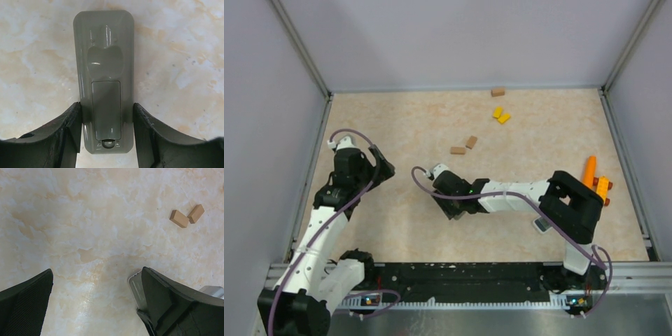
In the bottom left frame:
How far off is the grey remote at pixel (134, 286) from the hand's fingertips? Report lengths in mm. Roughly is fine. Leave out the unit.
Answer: 202
